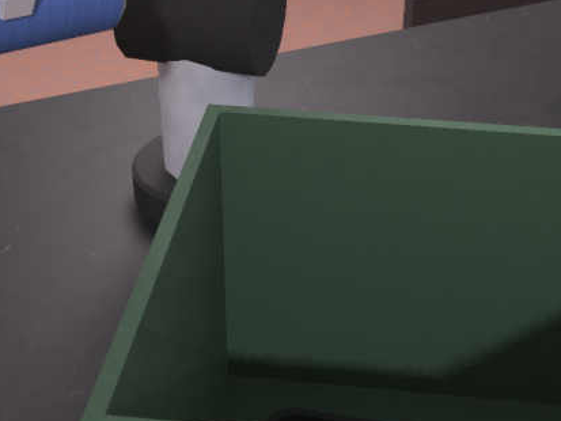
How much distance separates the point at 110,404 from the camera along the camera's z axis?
0.397 m

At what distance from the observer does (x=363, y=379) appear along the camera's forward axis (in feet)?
2.288

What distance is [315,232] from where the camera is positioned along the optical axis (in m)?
0.629

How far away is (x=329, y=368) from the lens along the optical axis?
2.282ft

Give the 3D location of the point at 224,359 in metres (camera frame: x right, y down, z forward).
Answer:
(-0.039, 0.103, 0.690)

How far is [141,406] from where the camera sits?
1.481 ft

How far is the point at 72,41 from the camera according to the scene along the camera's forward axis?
107.18 inches

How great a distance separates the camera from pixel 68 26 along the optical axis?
19.88 inches

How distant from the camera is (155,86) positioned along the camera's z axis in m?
1.077

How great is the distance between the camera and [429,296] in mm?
647

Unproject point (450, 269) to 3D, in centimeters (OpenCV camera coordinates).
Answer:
(11.0, 3.8, 63.2)
